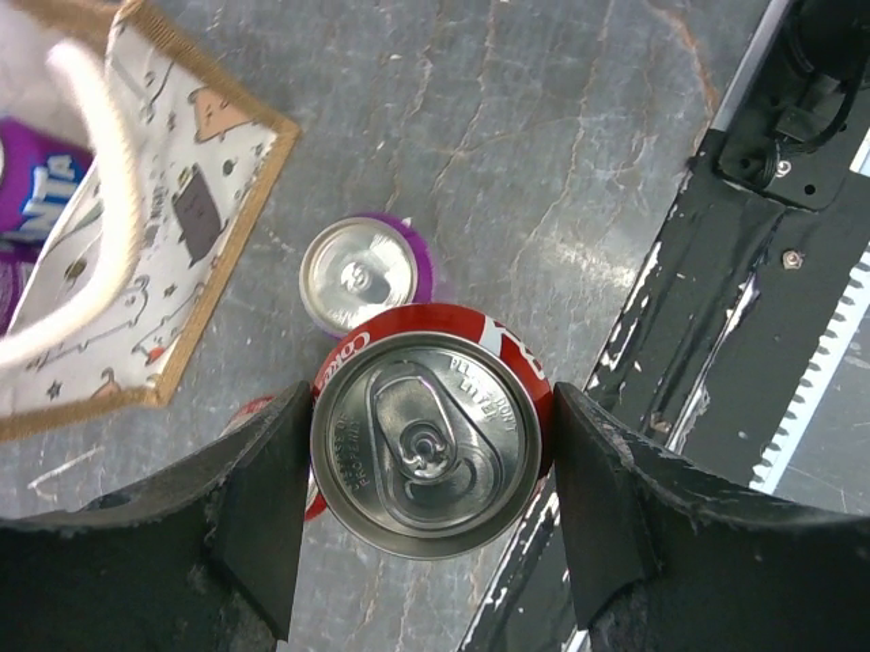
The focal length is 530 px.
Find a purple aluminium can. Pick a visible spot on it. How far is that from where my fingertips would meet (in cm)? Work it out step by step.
Where the fingertips would meet: at (434, 393), depth ≈ 14.9 cm
Purple aluminium can: at (44, 169), depth ≈ 27.6 cm
Forward = object depth - fingertip depth = 27.6 - 14.9 = 12.7 cm
Right of the fingertips ≈ -20.8 cm
Down from the fingertips ≈ -10.1 cm
Straight-line distance = √(forward² + right² + down²) = √(12.7² + (-20.8)² + (-10.1)²) = 26.4 cm
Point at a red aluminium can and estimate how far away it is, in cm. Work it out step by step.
Location: (432, 408)
Edges: (428, 559), (435, 305)
Size in the image = √((435 - 428)² + (559 - 305)²) = 254 px
Actual size ≈ 6.3 cm
Distance = focal length · actual size / size in the image = 530 · 6.3 / 254 = 13.1 cm
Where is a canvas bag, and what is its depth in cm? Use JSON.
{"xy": [210, 150], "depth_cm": 30.1}
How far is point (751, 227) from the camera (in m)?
0.320
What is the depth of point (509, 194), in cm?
34.2
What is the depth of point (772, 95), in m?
0.310
